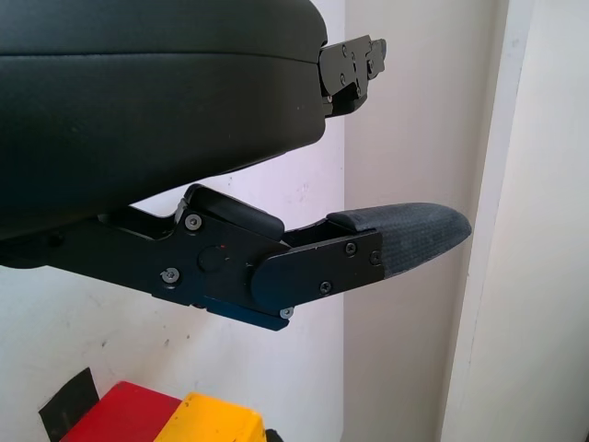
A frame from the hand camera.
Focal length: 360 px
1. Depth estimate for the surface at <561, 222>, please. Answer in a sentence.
It's about 52.4 centimetres away.
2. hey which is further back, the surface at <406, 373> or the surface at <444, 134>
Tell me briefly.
The surface at <406, 373>, by depth.
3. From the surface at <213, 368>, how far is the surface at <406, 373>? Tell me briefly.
Around 53.1 centimetres.
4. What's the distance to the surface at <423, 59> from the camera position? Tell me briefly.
Looks like 47.6 centimetres.
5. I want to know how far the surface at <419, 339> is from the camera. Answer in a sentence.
The depth is 65.5 centimetres.
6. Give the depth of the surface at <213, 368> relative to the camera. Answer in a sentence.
I'd estimate 28.4 centimetres.
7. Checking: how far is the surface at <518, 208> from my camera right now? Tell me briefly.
Maybe 53.3 centimetres.
